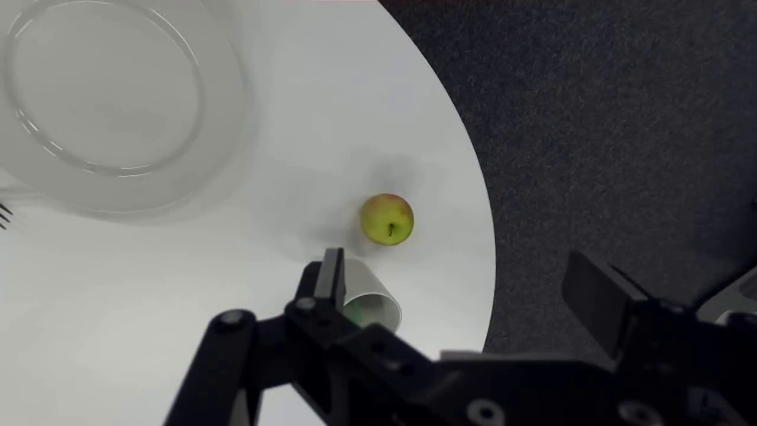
the red-and-green apple width - 71 mm
